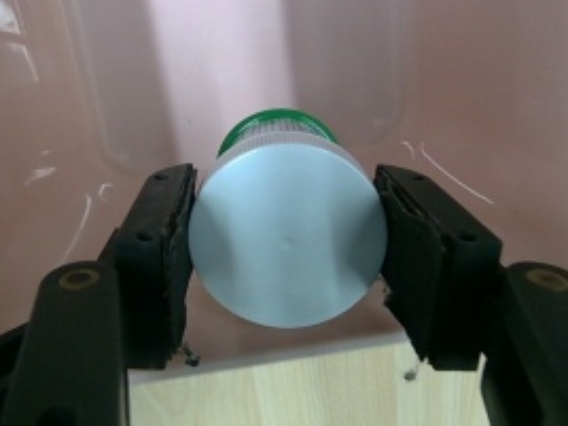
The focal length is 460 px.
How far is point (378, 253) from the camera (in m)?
0.080
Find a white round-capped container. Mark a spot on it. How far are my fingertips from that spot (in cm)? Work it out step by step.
Where the fingertips would meet: at (279, 198), depth ~ 11.2 cm
White round-capped container: at (289, 225), depth ~ 7.8 cm
Forward = object depth - fingertip depth = 7.8 - 11.2 = -3.4 cm
Right of the fingertips ~ -0.1 cm
Down from the fingertips ~ 0.3 cm
Straight-line distance = sqrt(forward**2 + right**2 + down**2) = sqrt((-3.4)**2 + (-0.1)**2 + 0.3**2) = 3.4 cm
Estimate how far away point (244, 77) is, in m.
0.206
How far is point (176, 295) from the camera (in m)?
0.074
